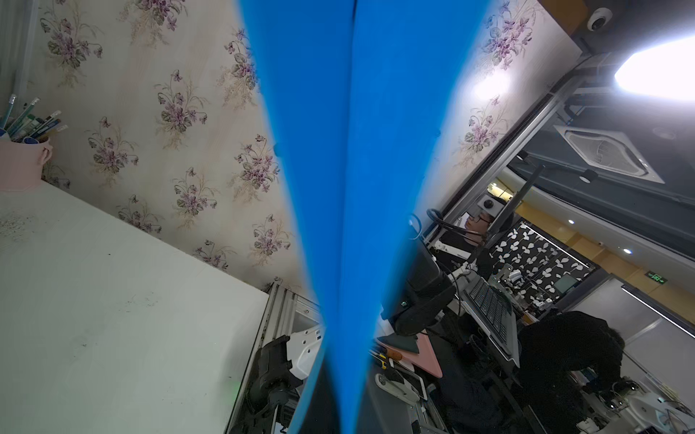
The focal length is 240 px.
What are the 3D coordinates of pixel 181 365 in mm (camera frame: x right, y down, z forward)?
(-314, 276, 472)

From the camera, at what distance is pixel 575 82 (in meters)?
0.553

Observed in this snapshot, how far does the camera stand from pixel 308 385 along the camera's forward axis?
0.198ft

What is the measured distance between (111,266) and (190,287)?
16.0 cm

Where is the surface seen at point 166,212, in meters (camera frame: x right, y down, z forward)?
(-0.498, -0.004, 0.687)

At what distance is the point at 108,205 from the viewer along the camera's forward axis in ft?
2.196

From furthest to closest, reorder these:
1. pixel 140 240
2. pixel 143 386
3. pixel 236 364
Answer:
1. pixel 140 240
2. pixel 236 364
3. pixel 143 386

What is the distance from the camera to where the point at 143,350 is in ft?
1.488

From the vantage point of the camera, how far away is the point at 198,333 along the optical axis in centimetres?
53.6

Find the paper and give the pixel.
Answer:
(357, 150)

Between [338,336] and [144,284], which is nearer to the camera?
[338,336]

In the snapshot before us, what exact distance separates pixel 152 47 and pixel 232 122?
210mm

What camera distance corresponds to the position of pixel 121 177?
0.644 metres

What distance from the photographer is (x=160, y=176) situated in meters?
0.650

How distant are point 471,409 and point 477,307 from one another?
94.7 cm

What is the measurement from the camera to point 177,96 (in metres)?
0.581

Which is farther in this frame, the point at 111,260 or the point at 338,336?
the point at 111,260

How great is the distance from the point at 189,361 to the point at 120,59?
634 millimetres
